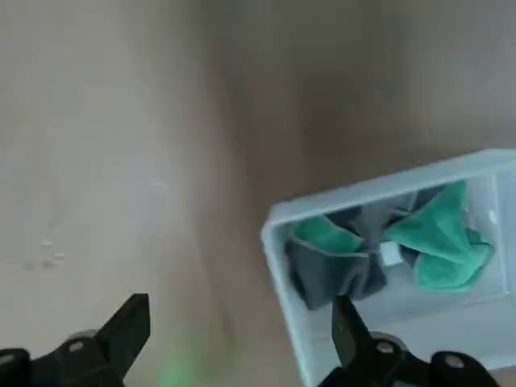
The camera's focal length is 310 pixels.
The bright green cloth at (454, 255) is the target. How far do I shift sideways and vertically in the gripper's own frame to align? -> It's 23.7 cm right and 4.5 cm down in the gripper's frame.
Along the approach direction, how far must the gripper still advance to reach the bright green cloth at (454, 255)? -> Estimated 21.3 cm.
